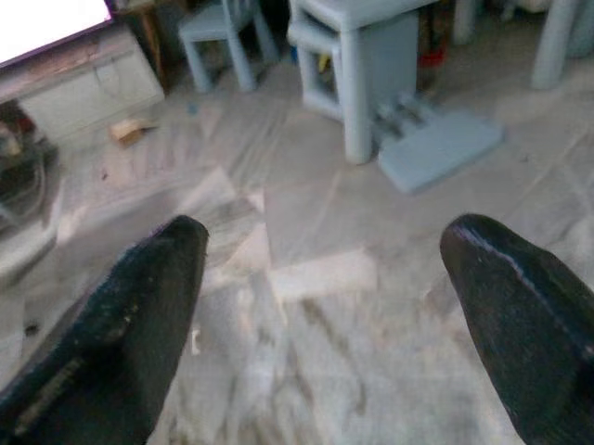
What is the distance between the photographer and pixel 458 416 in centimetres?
69.4

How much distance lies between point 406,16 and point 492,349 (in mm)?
1178

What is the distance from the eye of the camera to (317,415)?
0.75 meters

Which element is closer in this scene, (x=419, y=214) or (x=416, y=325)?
(x=416, y=325)

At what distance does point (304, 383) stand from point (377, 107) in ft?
2.82

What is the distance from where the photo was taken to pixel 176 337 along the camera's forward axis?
0.08 meters

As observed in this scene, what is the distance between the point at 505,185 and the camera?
969mm

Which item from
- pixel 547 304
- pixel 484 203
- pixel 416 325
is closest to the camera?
pixel 547 304

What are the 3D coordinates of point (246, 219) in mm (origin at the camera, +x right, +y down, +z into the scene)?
(-157, -11, 1111)

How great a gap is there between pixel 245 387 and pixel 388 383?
30.2cm

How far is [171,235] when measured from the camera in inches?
3.27

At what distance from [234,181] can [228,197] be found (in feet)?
0.23

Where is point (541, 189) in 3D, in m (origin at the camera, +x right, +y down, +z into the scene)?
(0.604, -0.085, 0.939)

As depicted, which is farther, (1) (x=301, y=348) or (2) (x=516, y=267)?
(1) (x=301, y=348)

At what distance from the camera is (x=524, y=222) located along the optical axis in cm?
89.4

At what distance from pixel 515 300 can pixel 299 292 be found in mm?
867

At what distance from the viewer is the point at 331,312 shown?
34.27 inches

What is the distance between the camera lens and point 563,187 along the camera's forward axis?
0.93 metres

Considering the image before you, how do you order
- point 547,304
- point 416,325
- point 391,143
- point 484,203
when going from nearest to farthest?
1. point 547,304
2. point 416,325
3. point 484,203
4. point 391,143

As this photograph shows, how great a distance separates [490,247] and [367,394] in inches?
29.91

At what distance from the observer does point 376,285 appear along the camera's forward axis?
34.90 inches

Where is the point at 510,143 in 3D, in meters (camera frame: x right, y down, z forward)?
(0.593, -0.226, 1.054)
